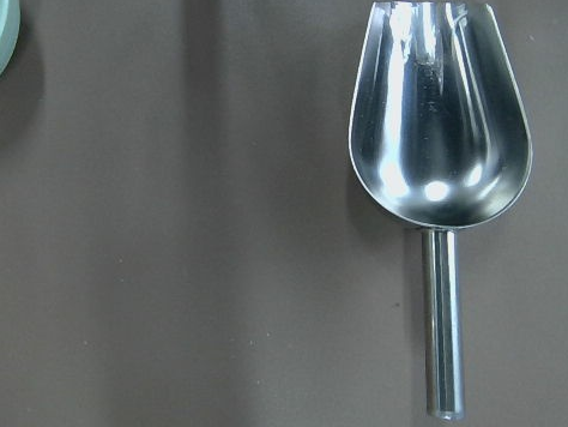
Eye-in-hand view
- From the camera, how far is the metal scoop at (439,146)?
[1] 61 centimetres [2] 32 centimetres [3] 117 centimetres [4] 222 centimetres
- 2
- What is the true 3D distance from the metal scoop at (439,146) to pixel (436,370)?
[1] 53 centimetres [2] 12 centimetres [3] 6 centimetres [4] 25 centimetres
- 2
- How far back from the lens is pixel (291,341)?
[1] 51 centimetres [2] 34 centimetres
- 2
